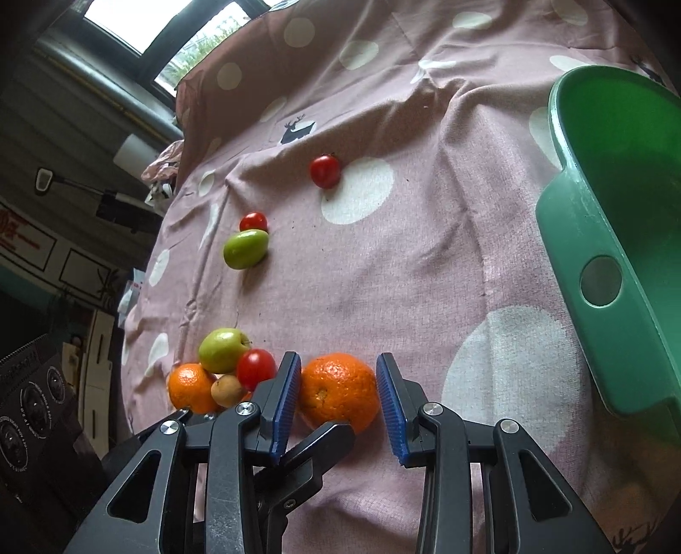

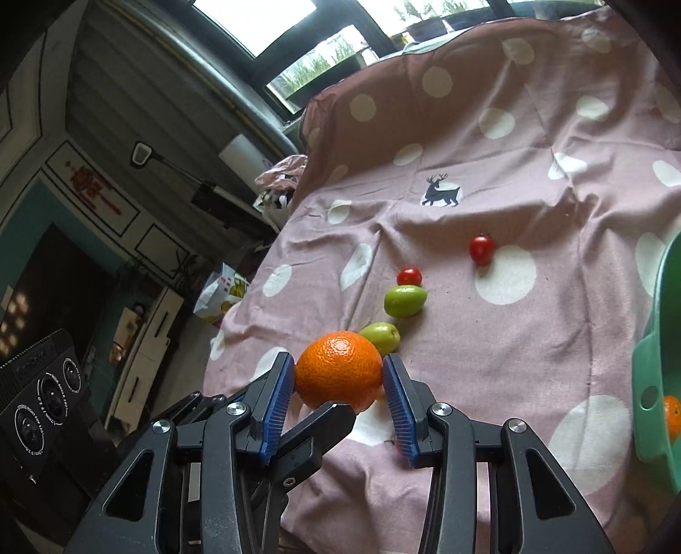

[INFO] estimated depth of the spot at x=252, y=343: 41 centimetres
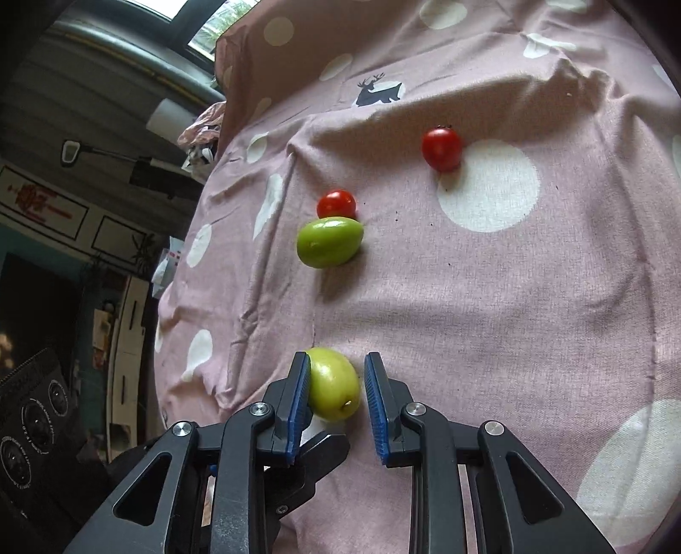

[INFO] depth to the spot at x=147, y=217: 167 centimetres
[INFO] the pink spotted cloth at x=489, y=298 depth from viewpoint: 11 centimetres
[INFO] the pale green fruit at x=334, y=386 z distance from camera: 12 centimetres
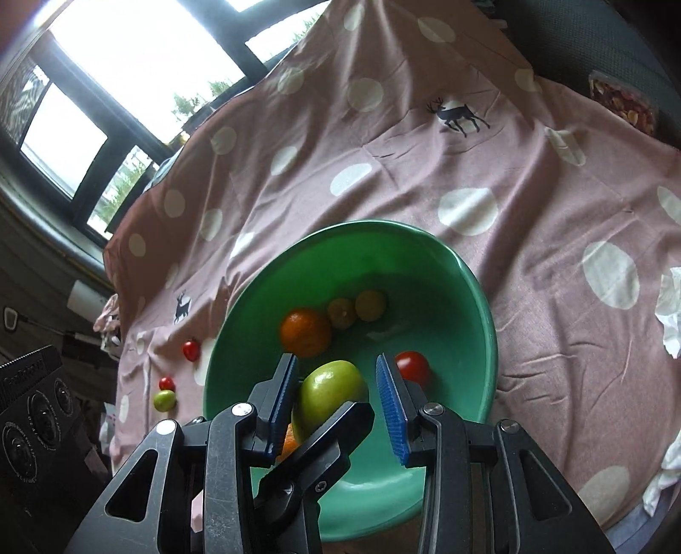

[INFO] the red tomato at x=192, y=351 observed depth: 33 centimetres
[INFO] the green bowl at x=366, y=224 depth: 17 centimetres
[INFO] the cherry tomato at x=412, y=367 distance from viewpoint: 16 centimetres
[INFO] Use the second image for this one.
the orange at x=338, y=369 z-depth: 11 centimetres
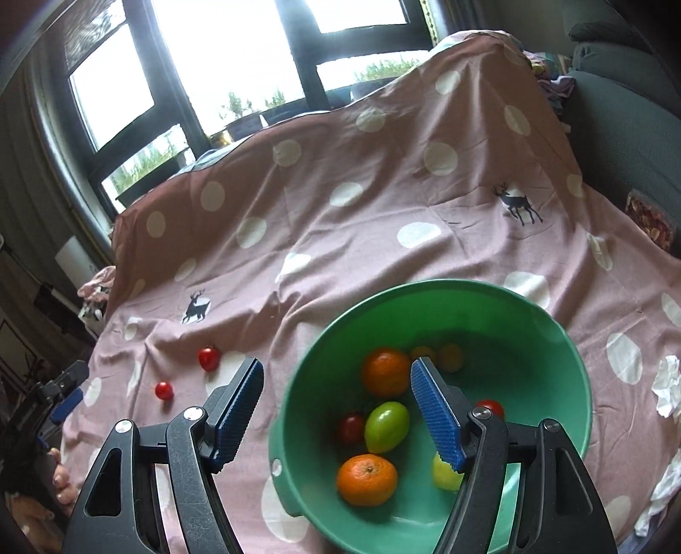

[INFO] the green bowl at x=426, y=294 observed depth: 21 centimetres
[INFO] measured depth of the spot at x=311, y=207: 47 centimetres
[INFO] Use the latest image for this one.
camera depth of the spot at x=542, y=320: 15 centimetres
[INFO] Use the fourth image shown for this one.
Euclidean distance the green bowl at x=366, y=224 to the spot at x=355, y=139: 30 centimetres
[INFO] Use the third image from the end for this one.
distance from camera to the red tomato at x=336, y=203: 17 centimetres
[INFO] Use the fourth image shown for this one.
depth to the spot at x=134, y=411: 38 centimetres
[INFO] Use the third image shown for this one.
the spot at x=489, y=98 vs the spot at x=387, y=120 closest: The spot at x=489, y=98
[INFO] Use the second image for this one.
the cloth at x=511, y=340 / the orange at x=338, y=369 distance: 16 centimetres
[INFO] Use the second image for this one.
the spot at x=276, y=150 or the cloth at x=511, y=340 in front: The cloth at x=511, y=340
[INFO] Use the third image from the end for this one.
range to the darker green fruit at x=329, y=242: 16 centimetres
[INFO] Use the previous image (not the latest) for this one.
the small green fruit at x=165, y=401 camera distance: 31 centimetres
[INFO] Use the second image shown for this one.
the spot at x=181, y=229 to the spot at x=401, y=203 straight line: 223 centimetres
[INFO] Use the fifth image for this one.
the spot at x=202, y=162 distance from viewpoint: 54 centimetres
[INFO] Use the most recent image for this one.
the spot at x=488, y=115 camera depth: 34 centimetres
